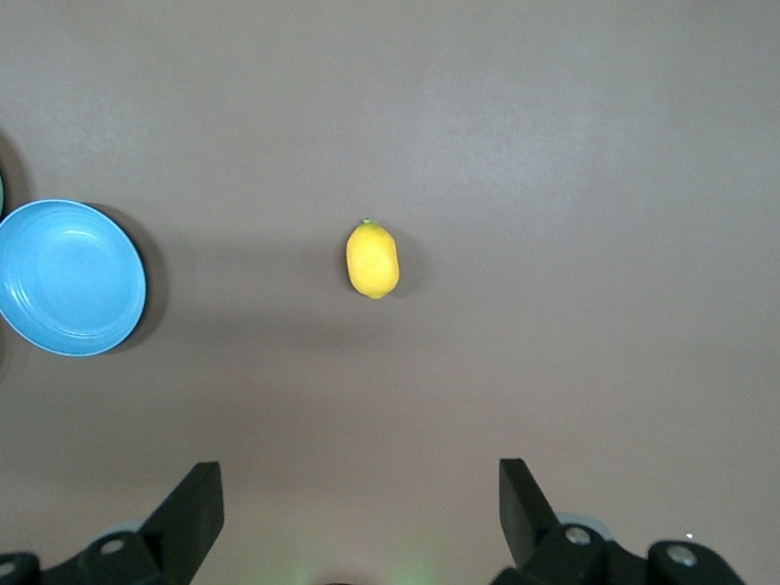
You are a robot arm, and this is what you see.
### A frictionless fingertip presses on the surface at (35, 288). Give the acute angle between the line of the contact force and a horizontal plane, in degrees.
72

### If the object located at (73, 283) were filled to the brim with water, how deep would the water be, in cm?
2

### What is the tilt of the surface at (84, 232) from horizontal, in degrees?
4

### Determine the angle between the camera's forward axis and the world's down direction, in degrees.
12

